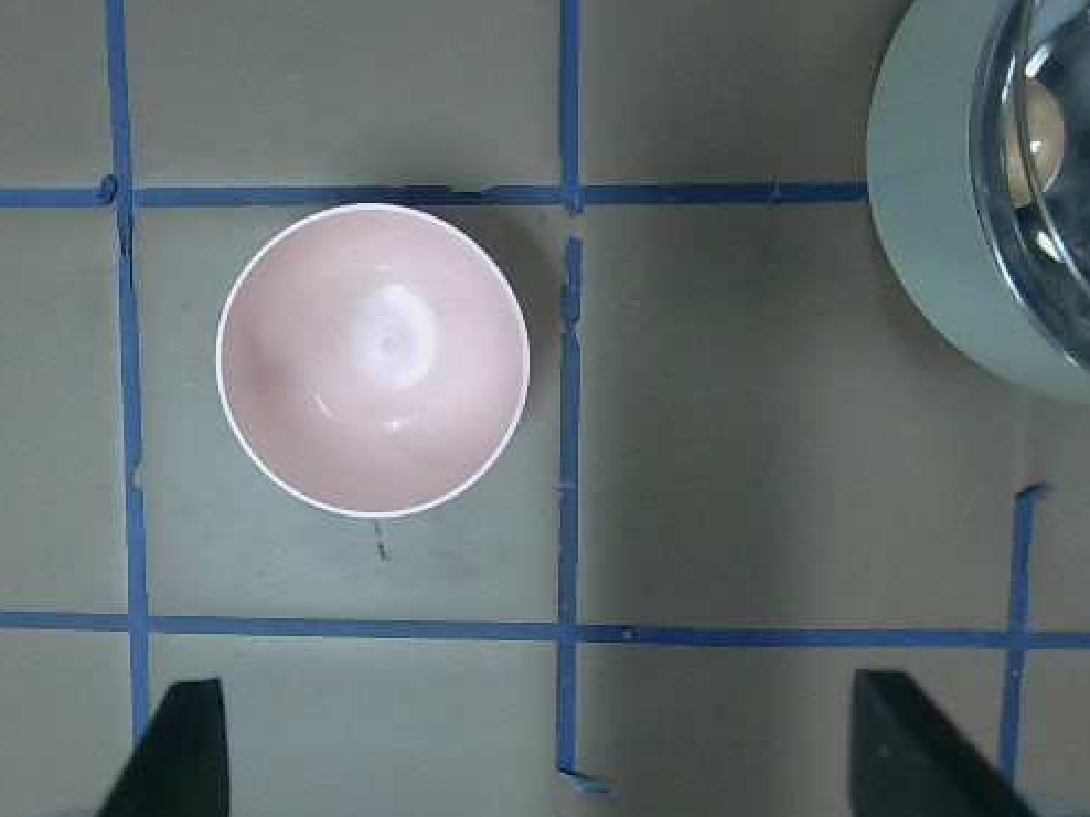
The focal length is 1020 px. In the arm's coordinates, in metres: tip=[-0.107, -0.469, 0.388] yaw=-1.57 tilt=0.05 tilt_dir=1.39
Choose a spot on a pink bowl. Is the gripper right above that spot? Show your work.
Pink bowl: pixel (373, 343)
Going straight down, the gripper lands at: (515, 393)
Error right in the image ≈ -0.075 m
Error up in the image ≈ 0.018 m
Image right, in the arm's axes = (cos(yaw), sin(yaw)) = (cos(-1.57), sin(-1.57)) = (0.001, -1.000)
Image up, in the arm's axes = (-sin(yaw), cos(yaw)) = (1.000, 0.001)
Move = error right · image right + error up · image up = -0.075 · (0.001, -1.000) + 0.018 · (1.000, 0.001) = (0.018, 0.075) m
Target = tip + move = (-0.107, -0.469) + (0.018, 0.075) = (-0.089, -0.394) m
Distance to move = √(0.018² + 0.075²) = 0.077 m
Lined up (within 0.02 m)? 0.077 ≥ 0.02, so no
